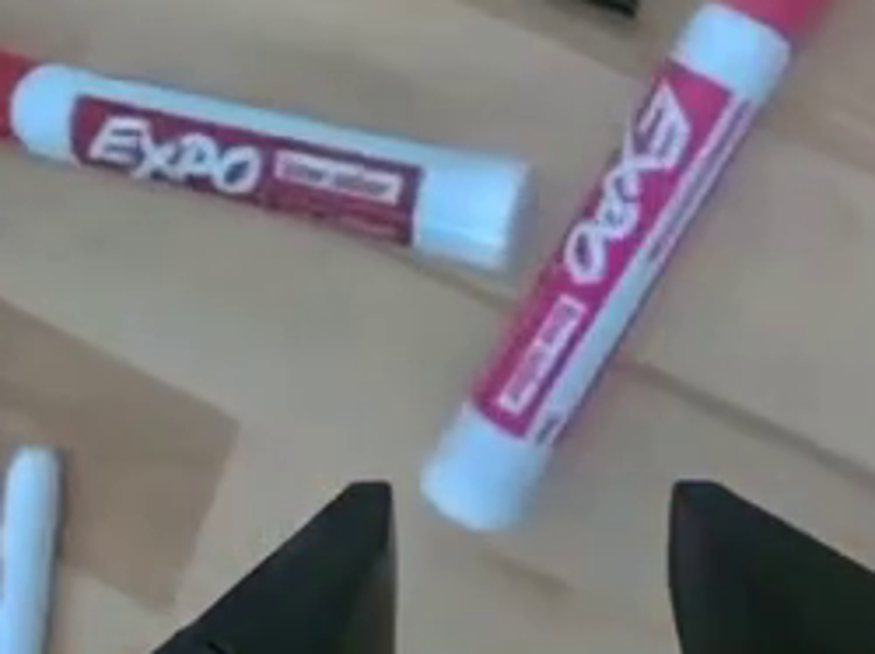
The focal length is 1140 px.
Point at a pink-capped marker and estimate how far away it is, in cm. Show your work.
Position in the image: (642, 169)
Edge pixels: (614, 158), (702, 208)
Size in the image = √((702 − 614)² + (208 − 158)²) = 101 px
True size ≈ 1.6 cm
Depth = focal length × true size / size in the image = 1140 × 1.6 / 101 = 18.1 cm
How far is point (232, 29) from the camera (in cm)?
20.5
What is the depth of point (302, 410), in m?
0.215
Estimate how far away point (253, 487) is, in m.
0.220
